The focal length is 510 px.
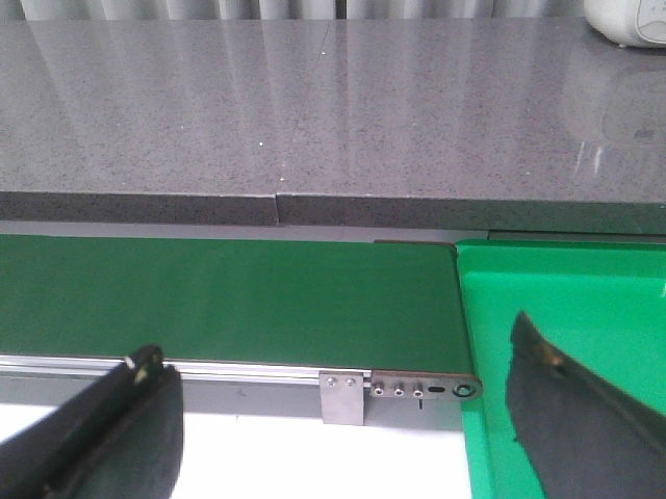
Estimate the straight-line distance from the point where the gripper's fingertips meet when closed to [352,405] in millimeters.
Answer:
310

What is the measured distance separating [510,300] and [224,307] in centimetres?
29.0

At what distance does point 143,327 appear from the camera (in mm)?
424

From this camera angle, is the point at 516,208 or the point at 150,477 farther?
the point at 516,208

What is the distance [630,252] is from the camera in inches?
20.91

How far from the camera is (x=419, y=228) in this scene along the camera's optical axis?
1.775 feet

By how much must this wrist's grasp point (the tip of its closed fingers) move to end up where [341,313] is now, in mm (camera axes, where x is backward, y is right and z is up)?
(-312, 7, -32)

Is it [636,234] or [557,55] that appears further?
[557,55]

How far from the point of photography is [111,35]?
38.70 inches

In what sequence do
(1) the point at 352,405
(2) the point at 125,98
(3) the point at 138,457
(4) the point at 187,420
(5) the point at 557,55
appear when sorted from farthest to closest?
(5) the point at 557,55 → (2) the point at 125,98 → (4) the point at 187,420 → (1) the point at 352,405 → (3) the point at 138,457

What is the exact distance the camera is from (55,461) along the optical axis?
71mm

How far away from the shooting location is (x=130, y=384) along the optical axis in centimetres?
9.3

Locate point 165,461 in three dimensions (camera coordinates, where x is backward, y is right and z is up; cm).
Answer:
(-10.9, -3.4, -4.7)

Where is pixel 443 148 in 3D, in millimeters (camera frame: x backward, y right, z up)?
(-597, 133, 104)

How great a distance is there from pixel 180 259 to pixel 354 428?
22.1 centimetres

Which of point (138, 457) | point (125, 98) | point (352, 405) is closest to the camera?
point (138, 457)

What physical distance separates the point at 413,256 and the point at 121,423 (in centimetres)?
40.8

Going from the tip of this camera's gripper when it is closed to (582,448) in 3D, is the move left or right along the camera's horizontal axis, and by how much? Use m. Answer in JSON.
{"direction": "right", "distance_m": 0.039}

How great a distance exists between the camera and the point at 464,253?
55.2 cm

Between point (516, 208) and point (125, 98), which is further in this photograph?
point (125, 98)

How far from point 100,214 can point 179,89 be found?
279mm

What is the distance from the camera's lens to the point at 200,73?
812 millimetres

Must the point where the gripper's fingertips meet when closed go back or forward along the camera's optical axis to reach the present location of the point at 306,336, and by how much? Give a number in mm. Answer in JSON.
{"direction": "forward", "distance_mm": 294}

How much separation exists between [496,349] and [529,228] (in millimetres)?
132

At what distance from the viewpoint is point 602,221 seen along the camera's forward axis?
0.513m

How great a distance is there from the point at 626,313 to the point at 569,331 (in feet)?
0.219

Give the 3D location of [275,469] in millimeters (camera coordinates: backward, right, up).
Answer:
(-401, -42, -180)
